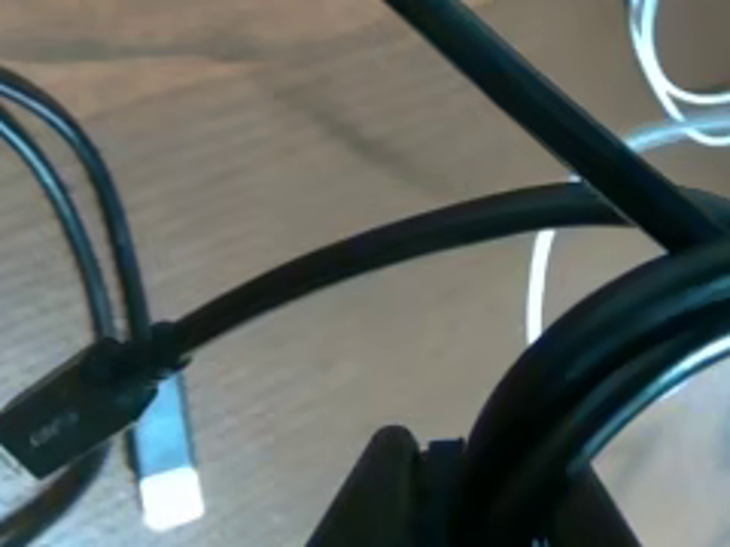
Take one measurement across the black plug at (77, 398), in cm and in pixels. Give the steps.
True span ≈ 2.2 cm
Edge pixels: (56, 369), (108, 440)
Apparent span = √((108 − 56)² + (440 − 369)²) = 88 px
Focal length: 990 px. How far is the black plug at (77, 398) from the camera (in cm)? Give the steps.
Distance from the camera = focal length × true span ÷ apparent span = 990 × 2.2 ÷ 88 = 24.8 cm
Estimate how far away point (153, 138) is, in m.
0.255
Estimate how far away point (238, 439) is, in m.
0.270
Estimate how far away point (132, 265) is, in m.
0.249
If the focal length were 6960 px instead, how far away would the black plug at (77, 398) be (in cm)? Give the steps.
Distance from the camera = focal length × true span ÷ apparent span = 6960 × 2.2 ÷ 88 = 174.0 cm
